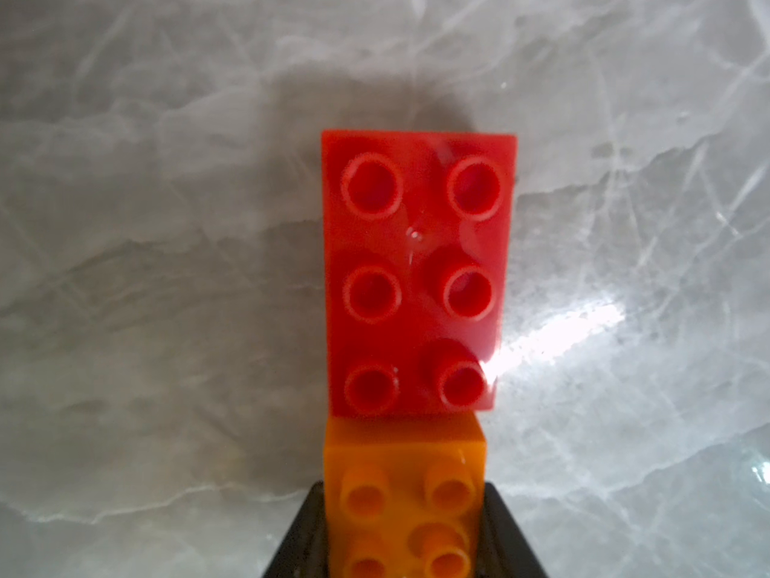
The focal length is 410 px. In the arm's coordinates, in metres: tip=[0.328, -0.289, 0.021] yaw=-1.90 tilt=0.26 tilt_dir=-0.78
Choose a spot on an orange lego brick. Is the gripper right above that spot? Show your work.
Orange lego brick: pixel (401, 468)
Where the gripper would land: (400, 510)
Error right in the image: about -0.001 m
Error up in the image: about 0.021 m
Image right, in the arm's axes = (cos(yaw), sin(yaw)) = (cos(-1.90), sin(-1.90)) = (-0.323, -0.946)
Image up, in the arm's axes = (-sin(yaw), cos(yaw)) = (0.946, -0.323)
Move = error right * image right + error up * image up = -0.001 * (-0.323, -0.946) + 0.021 * (0.946, -0.323) = (0.020, -0.006) m
Target = tip + move = (0.328, -0.289) + (0.020, -0.006) = (0.348, -0.295) m
Length of the move = sqrt(0.020^2 + (-0.006)^2) = 0.021 m
Lined up (within 0.02 m)? 0.021 >= 0.02, so no
